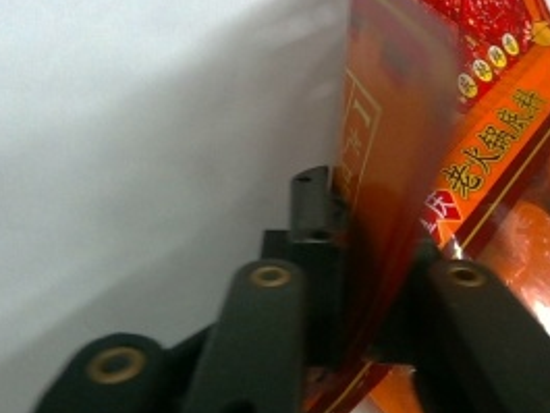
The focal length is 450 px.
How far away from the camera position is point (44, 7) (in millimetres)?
114

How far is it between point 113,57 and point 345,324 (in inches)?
3.40

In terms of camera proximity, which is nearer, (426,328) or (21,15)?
(426,328)

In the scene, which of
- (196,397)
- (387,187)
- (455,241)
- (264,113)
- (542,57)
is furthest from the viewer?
(542,57)

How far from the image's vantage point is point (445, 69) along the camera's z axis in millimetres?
62

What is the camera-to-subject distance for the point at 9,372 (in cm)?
8.3

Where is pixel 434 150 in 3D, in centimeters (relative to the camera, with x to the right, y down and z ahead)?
(2.3, -0.8, 6.3)

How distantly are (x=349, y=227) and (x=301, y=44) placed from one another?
0.073 meters

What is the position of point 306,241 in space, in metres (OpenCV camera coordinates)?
(0.005, 0.006, 0.078)

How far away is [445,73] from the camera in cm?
6.1

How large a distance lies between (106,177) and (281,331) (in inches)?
2.42

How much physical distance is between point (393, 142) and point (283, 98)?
0.188 ft

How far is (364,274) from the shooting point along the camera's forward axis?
3.16 inches

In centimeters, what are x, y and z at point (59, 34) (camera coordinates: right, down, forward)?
(-5.3, -4.3, 11.2)

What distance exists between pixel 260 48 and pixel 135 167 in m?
0.053

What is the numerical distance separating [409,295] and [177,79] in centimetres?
8.0

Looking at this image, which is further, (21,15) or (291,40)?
(291,40)

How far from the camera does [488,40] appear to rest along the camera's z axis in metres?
0.148

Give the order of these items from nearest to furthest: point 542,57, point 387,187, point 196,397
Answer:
point 196,397 < point 387,187 < point 542,57

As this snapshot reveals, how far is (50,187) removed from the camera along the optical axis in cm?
9.7

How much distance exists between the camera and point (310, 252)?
0.078 metres

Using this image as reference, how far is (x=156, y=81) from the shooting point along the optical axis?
11.5 centimetres

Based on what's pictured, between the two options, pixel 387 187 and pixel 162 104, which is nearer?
pixel 387 187
